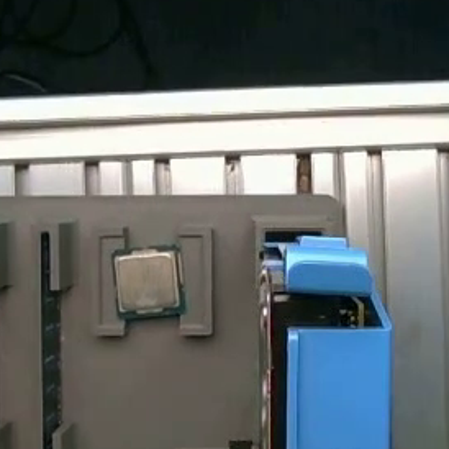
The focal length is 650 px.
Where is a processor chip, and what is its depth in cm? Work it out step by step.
Location: (148, 272)
Edge pixels: (145, 248), (152, 316)
Apparent size = sqrt((152 - 145)**2 + (316 - 248)**2) = 68 px
Real size ~ 3.7 cm
Distance from the camera = focal length * real size / apparent size = 650 * 3.7 / 68 = 35.4 cm
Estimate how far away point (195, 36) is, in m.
1.198
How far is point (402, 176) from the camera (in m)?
0.367
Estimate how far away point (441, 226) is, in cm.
36.8
